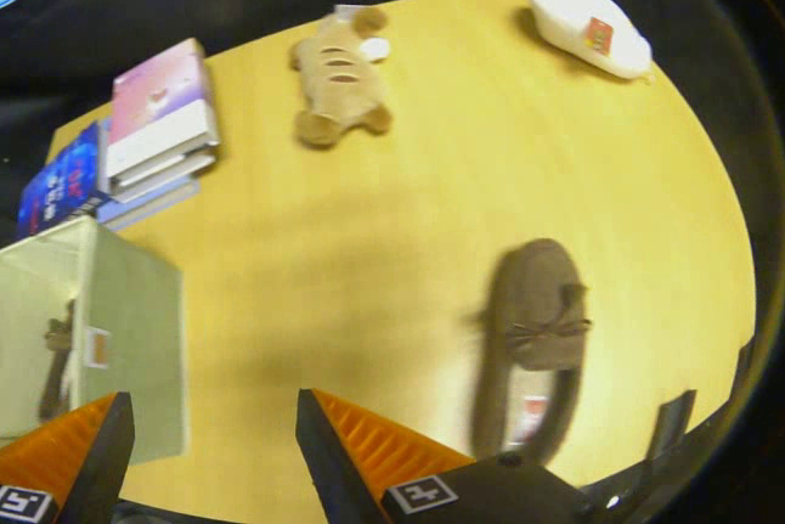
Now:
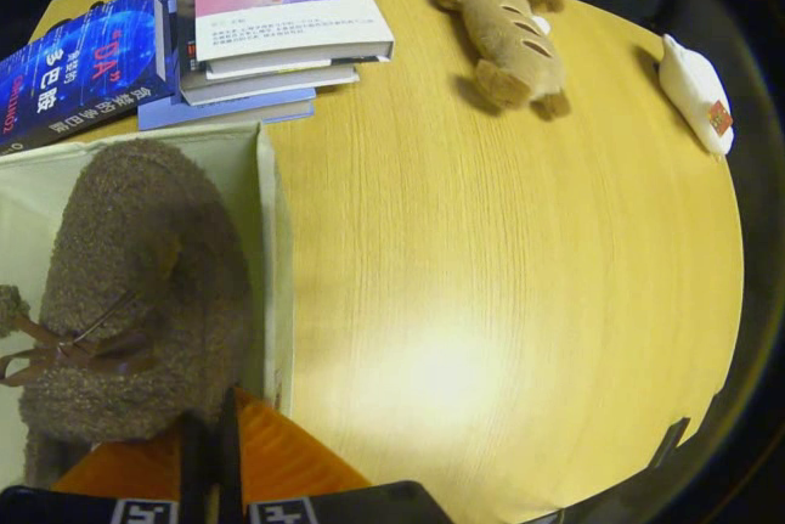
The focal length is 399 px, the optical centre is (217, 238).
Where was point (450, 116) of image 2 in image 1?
[291, 162]
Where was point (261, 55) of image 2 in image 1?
[140, 165]
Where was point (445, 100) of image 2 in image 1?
[288, 149]
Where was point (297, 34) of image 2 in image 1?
[154, 145]
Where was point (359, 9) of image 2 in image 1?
[193, 111]
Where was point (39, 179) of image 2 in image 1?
[37, 258]
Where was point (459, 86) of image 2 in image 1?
[304, 136]
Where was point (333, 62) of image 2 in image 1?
[186, 155]
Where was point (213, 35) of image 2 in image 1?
[115, 158]
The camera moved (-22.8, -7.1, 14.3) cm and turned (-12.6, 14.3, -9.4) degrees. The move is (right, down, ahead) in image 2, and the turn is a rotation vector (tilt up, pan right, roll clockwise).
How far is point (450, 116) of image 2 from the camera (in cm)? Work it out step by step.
Same point in image 1: (291, 162)
Lens distortion: too large to triangulate
Depth by eye ≈ 32.8 cm
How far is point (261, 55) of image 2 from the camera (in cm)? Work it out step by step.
Same point in image 1: (140, 165)
Lens distortion: too large to triangulate
Depth by eye ≈ 28.5 cm
